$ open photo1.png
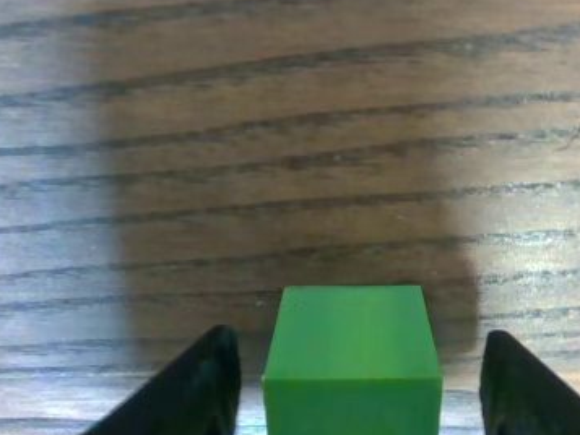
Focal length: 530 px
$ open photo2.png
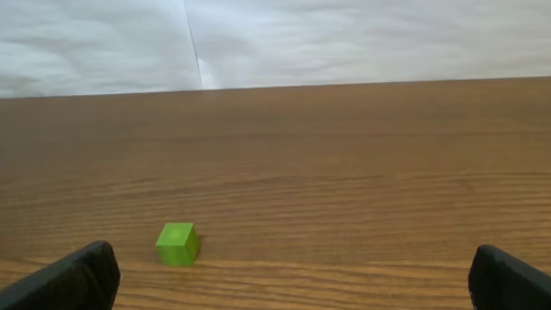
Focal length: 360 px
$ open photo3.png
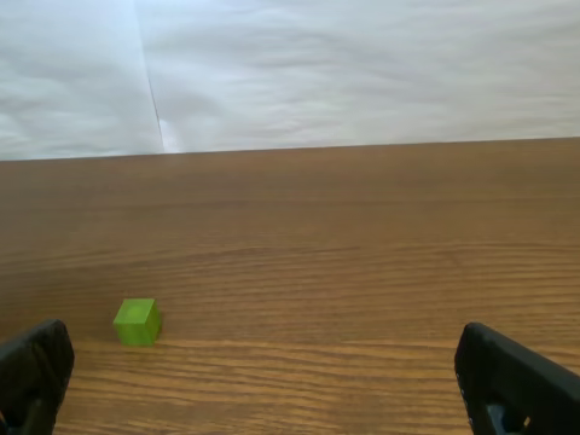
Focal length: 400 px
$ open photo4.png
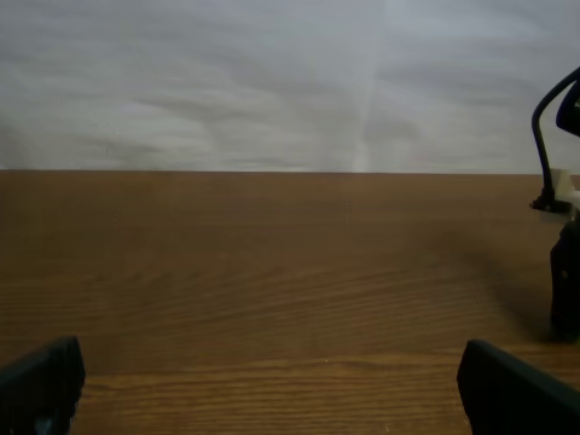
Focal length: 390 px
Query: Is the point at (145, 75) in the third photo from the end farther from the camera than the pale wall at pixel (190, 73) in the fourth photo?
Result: yes
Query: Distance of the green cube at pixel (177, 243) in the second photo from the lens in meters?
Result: 0.313
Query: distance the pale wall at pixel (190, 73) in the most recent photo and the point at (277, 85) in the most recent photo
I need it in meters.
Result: 0.129
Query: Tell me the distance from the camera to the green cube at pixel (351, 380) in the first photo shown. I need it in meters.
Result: 0.078
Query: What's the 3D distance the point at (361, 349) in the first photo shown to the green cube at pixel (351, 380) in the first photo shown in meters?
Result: 0.007
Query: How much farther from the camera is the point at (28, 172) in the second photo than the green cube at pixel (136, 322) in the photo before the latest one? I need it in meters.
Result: 0.187
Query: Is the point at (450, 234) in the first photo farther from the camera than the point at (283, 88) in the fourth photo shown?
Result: no
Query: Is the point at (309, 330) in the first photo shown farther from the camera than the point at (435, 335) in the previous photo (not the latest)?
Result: no
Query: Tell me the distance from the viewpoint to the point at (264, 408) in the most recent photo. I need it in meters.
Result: 0.275
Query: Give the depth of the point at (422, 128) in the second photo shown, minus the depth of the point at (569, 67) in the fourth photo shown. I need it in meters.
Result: -0.187
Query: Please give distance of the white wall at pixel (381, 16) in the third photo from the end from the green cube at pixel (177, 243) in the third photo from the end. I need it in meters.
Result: 0.452
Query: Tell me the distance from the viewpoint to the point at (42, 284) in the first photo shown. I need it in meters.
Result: 0.111
